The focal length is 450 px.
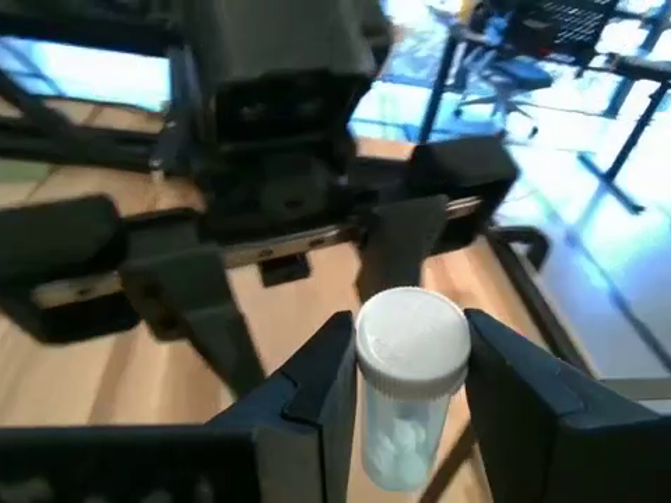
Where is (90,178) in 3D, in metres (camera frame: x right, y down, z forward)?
(-0.288, -0.087, 0.554)

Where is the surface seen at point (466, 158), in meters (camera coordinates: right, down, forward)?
(0.058, -0.041, 0.198)

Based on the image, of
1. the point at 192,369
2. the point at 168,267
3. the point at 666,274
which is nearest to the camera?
the point at 168,267

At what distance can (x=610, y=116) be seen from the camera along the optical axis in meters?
3.692

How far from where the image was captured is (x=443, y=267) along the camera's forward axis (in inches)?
20.94

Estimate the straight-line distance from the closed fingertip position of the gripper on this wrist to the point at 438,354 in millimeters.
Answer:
16

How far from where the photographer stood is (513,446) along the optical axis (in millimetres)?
69

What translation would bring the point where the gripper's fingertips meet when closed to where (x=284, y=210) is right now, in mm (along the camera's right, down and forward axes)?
(-37, -34, 61)

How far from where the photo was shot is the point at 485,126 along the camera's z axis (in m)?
3.268

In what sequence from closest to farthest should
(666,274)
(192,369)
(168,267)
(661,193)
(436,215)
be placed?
(168,267) < (436,215) < (192,369) < (666,274) < (661,193)

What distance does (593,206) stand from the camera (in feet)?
8.635

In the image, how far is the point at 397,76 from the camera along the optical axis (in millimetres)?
3396

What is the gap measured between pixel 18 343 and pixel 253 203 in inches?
12.20

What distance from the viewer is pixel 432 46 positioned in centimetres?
321.7

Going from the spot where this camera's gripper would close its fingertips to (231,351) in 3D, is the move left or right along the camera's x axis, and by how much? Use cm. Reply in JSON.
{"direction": "left", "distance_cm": 4.9}

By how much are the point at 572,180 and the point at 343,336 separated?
3.226m

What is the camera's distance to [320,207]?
176 mm

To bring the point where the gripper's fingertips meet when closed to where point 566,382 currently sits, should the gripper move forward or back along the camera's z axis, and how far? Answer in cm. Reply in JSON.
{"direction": "back", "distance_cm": 4.1}

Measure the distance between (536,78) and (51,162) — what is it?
338.2 cm

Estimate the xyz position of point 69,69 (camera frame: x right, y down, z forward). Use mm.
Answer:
(-438, -301, 776)

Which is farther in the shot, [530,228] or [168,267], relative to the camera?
[530,228]

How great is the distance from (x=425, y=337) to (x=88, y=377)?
0.339m

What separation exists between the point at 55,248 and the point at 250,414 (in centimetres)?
9.7

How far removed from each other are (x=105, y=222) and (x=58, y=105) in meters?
0.669

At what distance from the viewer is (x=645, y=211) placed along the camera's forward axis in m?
2.697

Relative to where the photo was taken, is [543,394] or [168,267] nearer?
[543,394]
